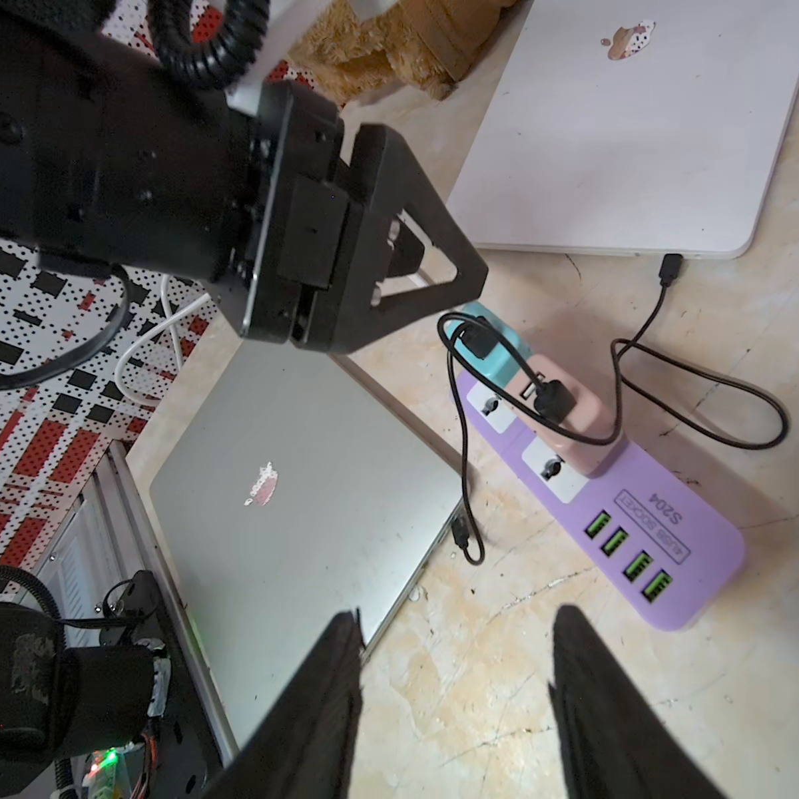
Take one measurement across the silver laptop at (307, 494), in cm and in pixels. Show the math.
Actual span ≈ 21.7 cm
Edge pixels: (204, 654), (372, 395)
Span in pixels = √((372 - 204)² + (654 - 395)²) = 309 px
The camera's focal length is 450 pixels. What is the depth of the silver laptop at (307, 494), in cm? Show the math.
Distance = focal length × actual span / span in pixels = 450 × 21.7 / 309 = 31.6 cm
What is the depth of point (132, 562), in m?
0.44
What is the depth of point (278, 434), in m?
0.37
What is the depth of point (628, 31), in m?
0.31
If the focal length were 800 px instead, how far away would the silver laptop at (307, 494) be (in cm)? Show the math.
Distance = focal length × actual span / span in pixels = 800 × 21.7 / 309 = 56.2 cm
